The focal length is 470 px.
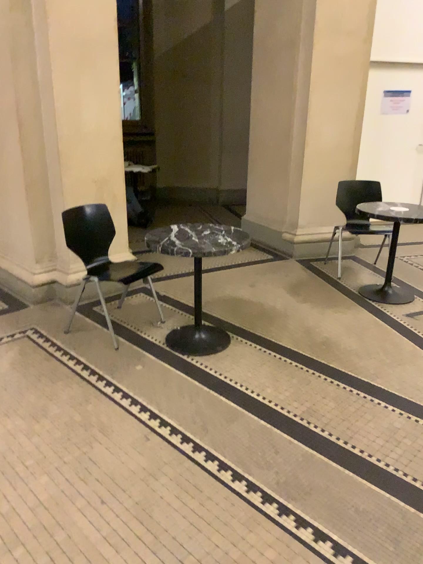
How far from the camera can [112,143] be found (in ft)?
12.0

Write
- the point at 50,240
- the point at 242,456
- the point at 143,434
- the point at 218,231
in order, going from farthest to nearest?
the point at 50,240 → the point at 218,231 → the point at 143,434 → the point at 242,456

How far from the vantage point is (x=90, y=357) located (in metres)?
2.87

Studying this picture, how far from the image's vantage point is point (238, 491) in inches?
73.3

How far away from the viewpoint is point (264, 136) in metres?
4.95

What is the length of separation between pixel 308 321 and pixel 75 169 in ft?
6.73

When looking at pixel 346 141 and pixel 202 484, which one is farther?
pixel 346 141

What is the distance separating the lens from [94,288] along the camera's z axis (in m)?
3.72

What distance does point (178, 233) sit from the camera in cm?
284

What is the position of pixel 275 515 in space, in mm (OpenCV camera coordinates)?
(242, 897, 1753)

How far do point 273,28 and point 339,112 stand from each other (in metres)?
1.05

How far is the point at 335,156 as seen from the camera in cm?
480

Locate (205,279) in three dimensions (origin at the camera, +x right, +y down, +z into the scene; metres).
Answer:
(-0.05, 0.03, 4.08)

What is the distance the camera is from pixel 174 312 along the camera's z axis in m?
3.44

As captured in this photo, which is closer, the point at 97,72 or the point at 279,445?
the point at 279,445

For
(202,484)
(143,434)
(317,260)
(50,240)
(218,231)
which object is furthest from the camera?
(317,260)

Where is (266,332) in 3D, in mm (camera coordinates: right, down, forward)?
(382, 388, 3199)

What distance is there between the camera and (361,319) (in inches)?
134

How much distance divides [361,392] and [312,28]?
11.0 feet

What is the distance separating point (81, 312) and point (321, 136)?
9.41 ft

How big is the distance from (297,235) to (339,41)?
1.86 m

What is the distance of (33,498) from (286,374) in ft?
4.77

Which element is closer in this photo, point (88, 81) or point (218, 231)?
point (218, 231)
